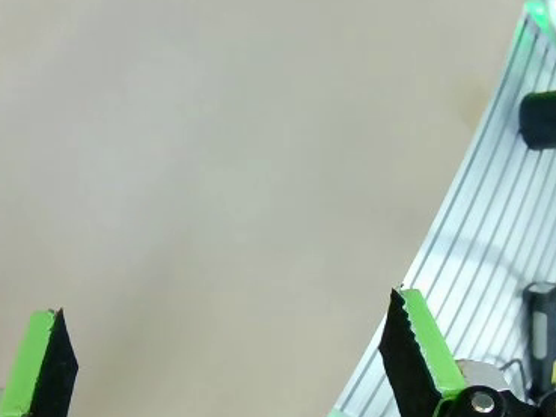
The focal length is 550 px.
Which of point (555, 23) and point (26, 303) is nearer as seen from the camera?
point (26, 303)

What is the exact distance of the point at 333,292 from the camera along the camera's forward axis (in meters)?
0.390

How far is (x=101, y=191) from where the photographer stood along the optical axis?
30.9 centimetres

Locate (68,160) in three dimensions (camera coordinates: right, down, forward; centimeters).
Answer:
(-12.1, -2.8, 29.9)

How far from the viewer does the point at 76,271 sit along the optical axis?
30.3 cm

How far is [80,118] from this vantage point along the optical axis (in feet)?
0.990

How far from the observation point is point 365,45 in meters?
0.397

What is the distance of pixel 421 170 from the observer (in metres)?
0.426

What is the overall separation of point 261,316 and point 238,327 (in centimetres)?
1.7

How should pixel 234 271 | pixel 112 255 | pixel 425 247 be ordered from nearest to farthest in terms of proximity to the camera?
pixel 112 255, pixel 234 271, pixel 425 247

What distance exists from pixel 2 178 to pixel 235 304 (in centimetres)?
16.7

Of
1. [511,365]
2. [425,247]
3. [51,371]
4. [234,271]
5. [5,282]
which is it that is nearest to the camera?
[51,371]

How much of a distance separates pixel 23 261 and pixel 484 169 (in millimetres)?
568

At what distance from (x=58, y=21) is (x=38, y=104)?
0.171 ft

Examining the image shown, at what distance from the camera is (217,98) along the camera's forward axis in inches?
13.47

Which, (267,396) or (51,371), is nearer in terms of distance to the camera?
(51,371)

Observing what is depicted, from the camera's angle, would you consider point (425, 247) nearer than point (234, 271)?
No

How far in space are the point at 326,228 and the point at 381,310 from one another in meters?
0.085

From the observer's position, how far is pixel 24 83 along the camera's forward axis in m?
0.285

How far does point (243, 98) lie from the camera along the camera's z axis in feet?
1.150

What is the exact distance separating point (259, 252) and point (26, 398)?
26.5cm

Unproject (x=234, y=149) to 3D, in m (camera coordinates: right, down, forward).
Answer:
(-0.028, -0.038, 0.349)

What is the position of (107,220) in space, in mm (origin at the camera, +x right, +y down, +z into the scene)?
(-100, 8, 312)
